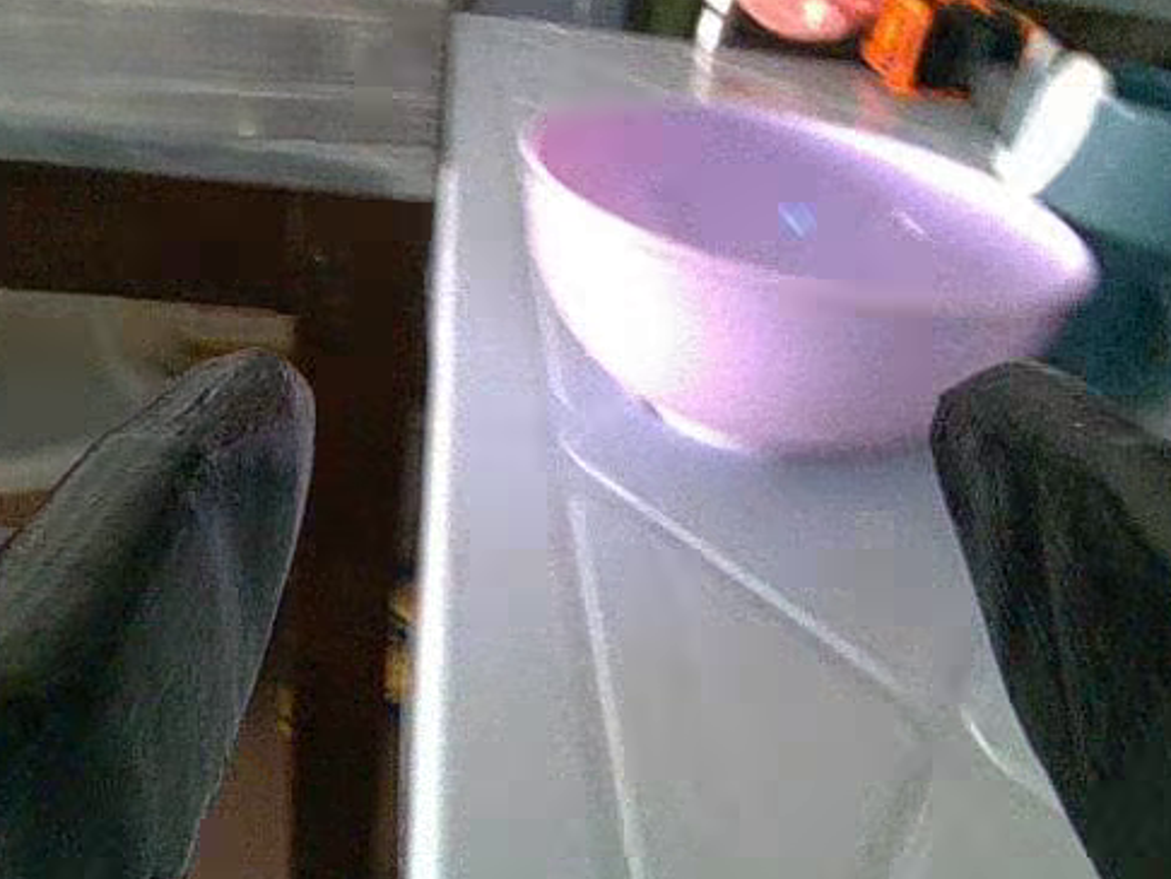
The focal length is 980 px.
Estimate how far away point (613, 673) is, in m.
0.17
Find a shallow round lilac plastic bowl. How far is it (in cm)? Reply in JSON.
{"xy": [779, 278], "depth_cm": 18.6}
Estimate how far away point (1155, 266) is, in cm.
24.3
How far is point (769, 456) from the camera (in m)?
0.24
